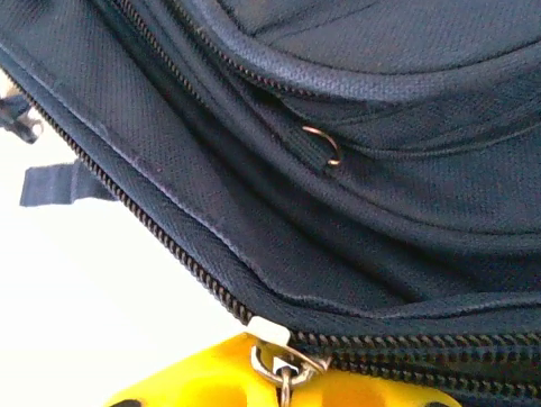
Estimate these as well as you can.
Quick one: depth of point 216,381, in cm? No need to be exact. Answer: 7 cm.
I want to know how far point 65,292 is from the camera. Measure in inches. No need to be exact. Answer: 10 in.
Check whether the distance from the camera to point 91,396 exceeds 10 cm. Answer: Yep.
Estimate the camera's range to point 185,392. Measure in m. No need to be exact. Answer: 0.07 m.
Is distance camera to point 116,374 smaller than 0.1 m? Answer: Nope.
